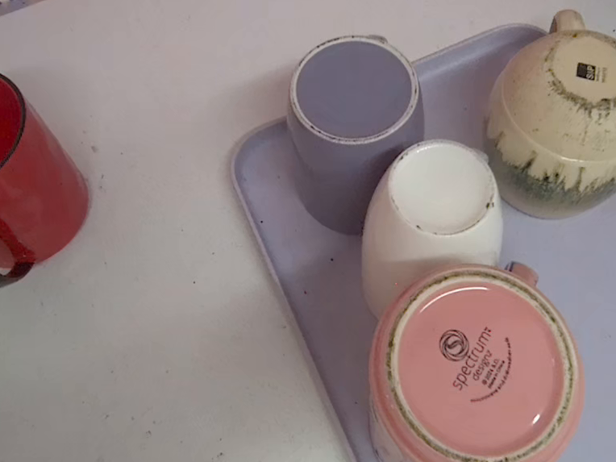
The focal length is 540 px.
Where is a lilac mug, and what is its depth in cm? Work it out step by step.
Location: (352, 101)
Opposite edges: (293, 141), (425, 127)
Size in pixels = √((425 − 293)² + (141 − 127)²) = 133 px
True size ≈ 7.6 cm
Depth = focal length × true size ÷ size in pixels = 540 × 7.6 ÷ 133 = 30.9 cm
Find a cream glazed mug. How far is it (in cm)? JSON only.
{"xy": [574, 122], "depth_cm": 29.9}
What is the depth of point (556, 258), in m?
0.36
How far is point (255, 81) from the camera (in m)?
0.42
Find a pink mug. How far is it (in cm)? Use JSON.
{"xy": [473, 373], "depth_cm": 21.6}
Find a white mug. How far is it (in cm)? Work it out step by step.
Location: (434, 206)
Opposite edges: (360, 247), (496, 185)
Size in pixels = √((496 − 360)² + (247 − 185)²) = 149 px
True size ≈ 7.5 cm
Depth = focal length × true size ÷ size in pixels = 540 × 7.5 ÷ 149 = 27.2 cm
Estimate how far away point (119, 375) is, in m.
0.33
